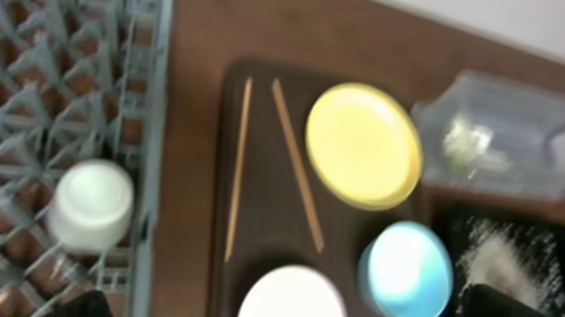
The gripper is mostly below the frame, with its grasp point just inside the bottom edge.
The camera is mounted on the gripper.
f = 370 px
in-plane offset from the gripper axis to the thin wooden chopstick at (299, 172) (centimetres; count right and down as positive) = (2, 14)
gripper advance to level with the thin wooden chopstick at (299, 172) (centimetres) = 37
